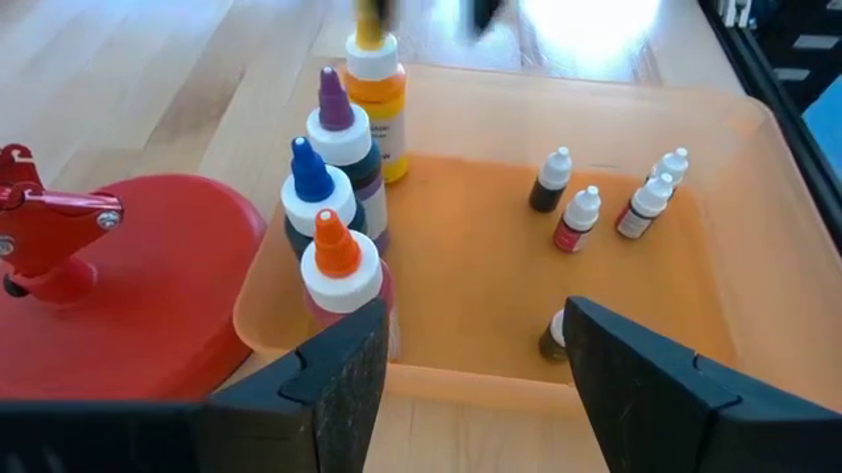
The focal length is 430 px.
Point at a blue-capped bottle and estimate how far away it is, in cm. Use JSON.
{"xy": [317, 189], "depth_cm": 15.7}
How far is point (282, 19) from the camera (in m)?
0.408
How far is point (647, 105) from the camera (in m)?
0.266
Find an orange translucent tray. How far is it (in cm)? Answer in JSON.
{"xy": [726, 280], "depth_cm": 25.5}
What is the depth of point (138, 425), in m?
0.035
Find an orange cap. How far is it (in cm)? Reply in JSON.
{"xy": [337, 248], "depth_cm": 13.5}
